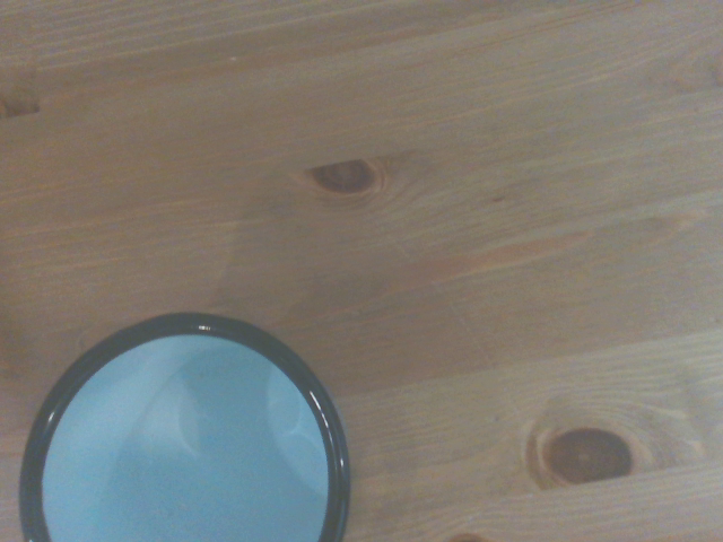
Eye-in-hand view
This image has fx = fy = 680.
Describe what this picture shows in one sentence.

A round, light blue item with a shiny dark rim sits on a wooden surface, partly cut off by the bottom of the picture.

How far does the camera sit from the spot at (x=429, y=190)? I need it in meters. Answer in JSON.

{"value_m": 0.279}

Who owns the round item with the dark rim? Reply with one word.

Unknown

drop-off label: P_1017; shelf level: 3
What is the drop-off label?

P_1017

If I'm looking through this camera, how far away is the point at (x=186, y=435)? I need it in meters. Answer in JSON.

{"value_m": 0.258}

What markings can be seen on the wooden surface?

The wood has streaky grain and dark brown knots.

Need depth of the table at (x=473, y=103) from the camera. I need it in meters. Answer in JSON.

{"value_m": 0.284}

Measure the spot at (x=375, y=469) to the point at (x=186, y=435), straight line. I need it in meters. Answer in JSON.

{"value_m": 0.072}

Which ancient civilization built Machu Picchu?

The Inca

